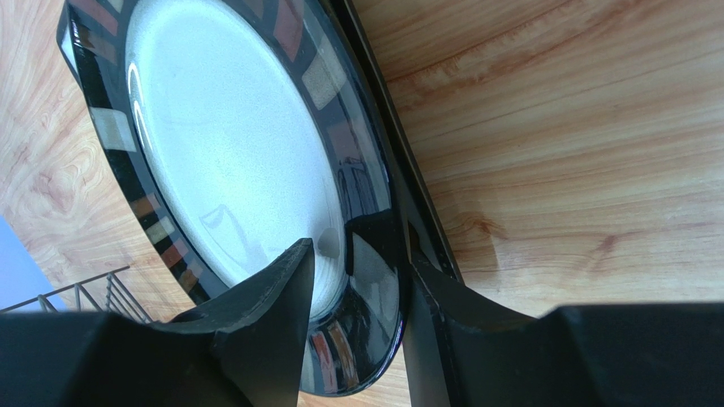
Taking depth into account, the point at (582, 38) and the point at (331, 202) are 9.8 centimetres apart.
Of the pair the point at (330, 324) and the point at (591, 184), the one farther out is the point at (330, 324).
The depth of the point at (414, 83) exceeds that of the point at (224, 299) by 4.8 centimetres.
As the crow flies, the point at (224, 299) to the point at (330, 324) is 8.1 centimetres.
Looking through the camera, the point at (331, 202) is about 14.8 centimetres away.
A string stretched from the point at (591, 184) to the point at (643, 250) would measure 2.6 centimetres.
